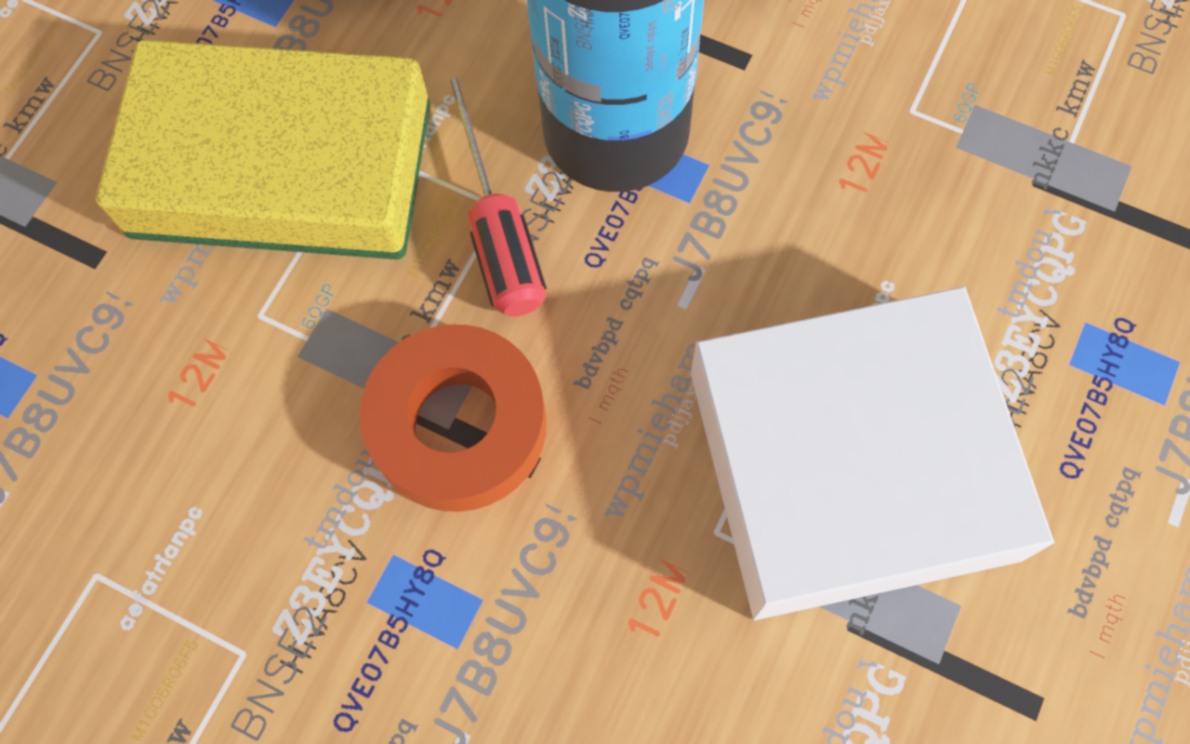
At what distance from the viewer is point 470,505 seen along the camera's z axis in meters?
0.420

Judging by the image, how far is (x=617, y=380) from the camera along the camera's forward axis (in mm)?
442

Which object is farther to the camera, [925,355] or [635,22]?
[925,355]

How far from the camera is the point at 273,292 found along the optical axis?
458 millimetres

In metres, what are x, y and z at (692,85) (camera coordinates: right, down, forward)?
(0.036, -0.105, 0.432)

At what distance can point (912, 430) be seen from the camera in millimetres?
397

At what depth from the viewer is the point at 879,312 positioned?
0.412 meters

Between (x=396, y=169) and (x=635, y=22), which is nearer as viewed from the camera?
(x=635, y=22)

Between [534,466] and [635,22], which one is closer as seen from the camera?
[635,22]

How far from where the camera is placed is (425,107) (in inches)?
18.66

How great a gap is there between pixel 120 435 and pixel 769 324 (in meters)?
0.248

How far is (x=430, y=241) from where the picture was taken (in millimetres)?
464

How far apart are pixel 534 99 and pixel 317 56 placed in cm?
8.8

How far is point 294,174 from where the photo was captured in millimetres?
440

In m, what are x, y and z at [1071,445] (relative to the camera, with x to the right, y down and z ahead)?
(0.174, 0.027, 0.430)

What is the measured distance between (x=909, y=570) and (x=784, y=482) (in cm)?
4.9

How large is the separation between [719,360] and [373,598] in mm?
148
